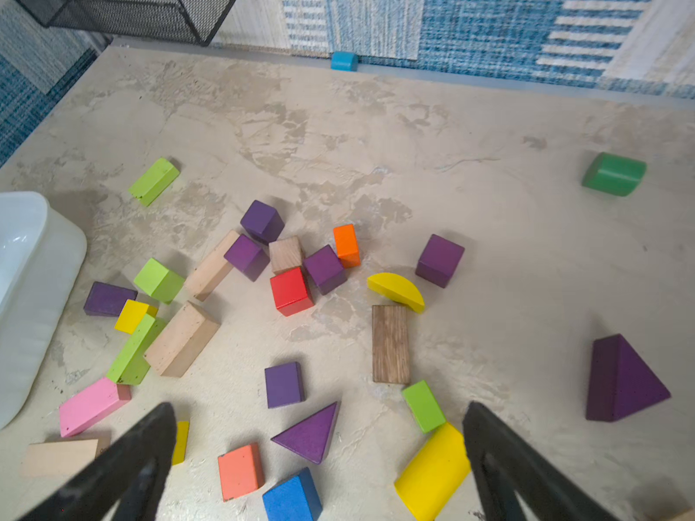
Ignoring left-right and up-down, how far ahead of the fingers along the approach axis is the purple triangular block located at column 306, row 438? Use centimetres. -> About 7.8 cm along the axis.
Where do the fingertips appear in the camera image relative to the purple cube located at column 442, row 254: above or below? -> In the camera image, the fingertips are below the purple cube located at column 442, row 254.
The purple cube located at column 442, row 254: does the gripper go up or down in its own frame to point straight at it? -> To aim directly at the purple cube located at column 442, row 254, the end effector must shift, in its own frame, down.
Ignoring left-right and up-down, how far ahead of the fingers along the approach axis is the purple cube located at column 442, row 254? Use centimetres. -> About 16.6 cm along the axis.
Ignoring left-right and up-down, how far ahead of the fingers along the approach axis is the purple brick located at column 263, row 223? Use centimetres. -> About 22.0 cm along the axis.
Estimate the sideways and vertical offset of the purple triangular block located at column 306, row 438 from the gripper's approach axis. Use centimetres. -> It's 1.2 cm left and 12.3 cm down in the gripper's frame.
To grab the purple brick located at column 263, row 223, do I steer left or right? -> The purple brick located at column 263, row 223? left.
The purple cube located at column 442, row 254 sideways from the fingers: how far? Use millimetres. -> Maybe 103 mm right.
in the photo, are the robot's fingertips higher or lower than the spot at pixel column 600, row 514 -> The robot's fingertips are higher in the photo.
